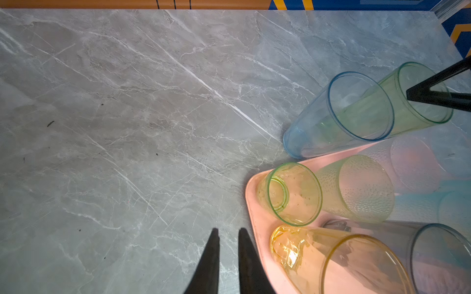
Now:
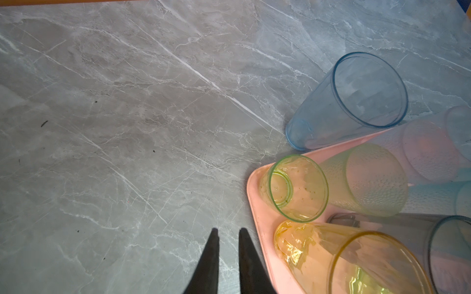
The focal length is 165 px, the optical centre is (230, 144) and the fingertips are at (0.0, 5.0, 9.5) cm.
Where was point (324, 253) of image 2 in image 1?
[317, 254]
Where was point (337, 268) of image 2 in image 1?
[329, 268]
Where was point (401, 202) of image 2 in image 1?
[388, 210]
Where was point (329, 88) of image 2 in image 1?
[324, 102]
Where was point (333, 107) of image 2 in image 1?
[328, 119]
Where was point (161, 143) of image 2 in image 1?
[164, 146]
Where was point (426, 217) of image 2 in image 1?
[410, 224]
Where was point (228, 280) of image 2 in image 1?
[225, 282]
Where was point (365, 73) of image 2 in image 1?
[357, 90]
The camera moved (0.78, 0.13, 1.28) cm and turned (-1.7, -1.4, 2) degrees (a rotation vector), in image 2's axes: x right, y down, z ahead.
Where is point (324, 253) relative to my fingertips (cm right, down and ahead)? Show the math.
Same point in image 1: (317, 254)
Lens distortion: small
With the camera's turn undone = (317, 254) rotated by (1.7, 1.4, -2) degrees = (324, 245)
Shift in y = 245 - 253 = -8 px, too small to triangulate
Depth by eye ~ 13.5 cm
Right of the camera ~ 7.7 cm
Down from the camera ~ 8.4 cm
Offset = (right, down, depth) - fingertips = (7.7, 8.4, 13.5) - (0.0, 5.0, 9.5) = (7.7, 3.4, 4.0) cm
Is that point where the fingertips would close? no
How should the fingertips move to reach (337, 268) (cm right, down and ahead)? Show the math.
Same point in image 1: (329, 268)
Lens distortion: small
With the camera's turn undone = (329, 268) rotated by (1.7, 1.4, -2) degrees = (337, 259)
Shift in y = 259 - 268 = -9 px, too small to triangulate
Depth by eye ~ 12.2 cm
Right of the camera ~ 8.0 cm
Down from the camera ~ 8.6 cm
Offset = (right, down, depth) - fingertips = (8.0, 8.6, 12.2) - (0.0, 5.0, 9.5) = (8.0, 3.6, 2.7) cm
Is that point where the fingertips would close? no
